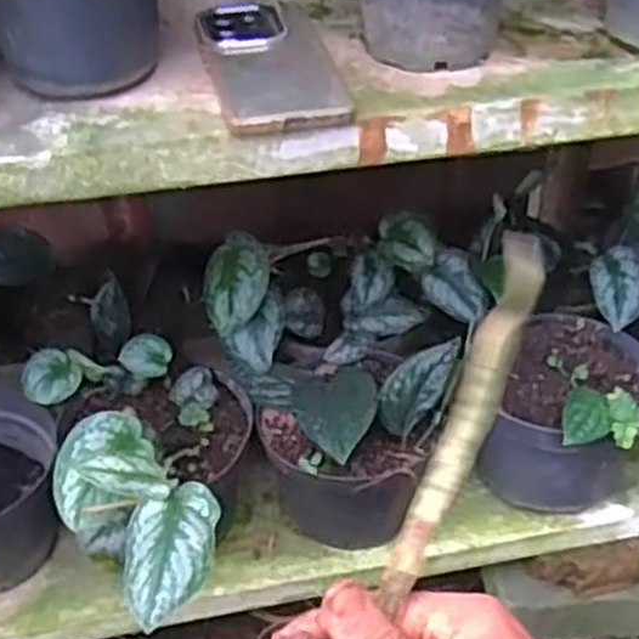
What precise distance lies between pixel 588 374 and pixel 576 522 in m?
0.149

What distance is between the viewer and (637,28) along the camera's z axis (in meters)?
0.623

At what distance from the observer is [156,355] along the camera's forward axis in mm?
799

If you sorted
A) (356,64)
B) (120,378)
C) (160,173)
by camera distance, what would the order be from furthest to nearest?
(120,378) > (356,64) > (160,173)

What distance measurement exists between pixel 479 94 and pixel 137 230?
63.8 cm

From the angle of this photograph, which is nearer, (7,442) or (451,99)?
(451,99)

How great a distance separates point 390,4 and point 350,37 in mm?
70

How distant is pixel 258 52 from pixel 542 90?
0.609 ft

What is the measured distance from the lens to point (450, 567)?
85.6 cm

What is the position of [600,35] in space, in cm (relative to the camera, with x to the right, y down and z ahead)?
(19.9, -20.0, 66.3)

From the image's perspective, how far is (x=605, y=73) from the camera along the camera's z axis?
2.010 feet

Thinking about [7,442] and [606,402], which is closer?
[606,402]

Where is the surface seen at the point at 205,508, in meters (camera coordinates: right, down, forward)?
(-0.081, 0.134, 0.645)

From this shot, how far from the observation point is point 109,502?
68.9 centimetres

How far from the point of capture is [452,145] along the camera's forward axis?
589mm

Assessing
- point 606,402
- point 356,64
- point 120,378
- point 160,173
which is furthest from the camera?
point 120,378

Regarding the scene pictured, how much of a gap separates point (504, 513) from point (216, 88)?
1.664ft

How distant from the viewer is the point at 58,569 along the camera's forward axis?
2.728 ft

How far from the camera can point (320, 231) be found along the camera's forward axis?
1145 millimetres

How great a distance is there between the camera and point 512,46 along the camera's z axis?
65.7 centimetres

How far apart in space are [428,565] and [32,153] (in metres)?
0.530

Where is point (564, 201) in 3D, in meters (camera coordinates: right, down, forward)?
(0.286, -0.138, 1.082)

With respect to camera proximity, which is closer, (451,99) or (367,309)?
(451,99)
